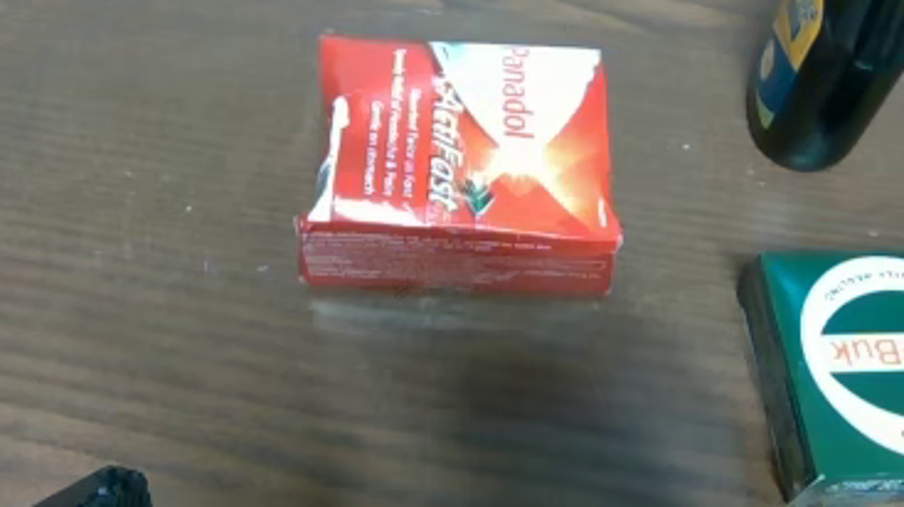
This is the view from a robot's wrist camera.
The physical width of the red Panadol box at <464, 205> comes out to 76mm.
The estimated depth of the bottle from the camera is 219mm.
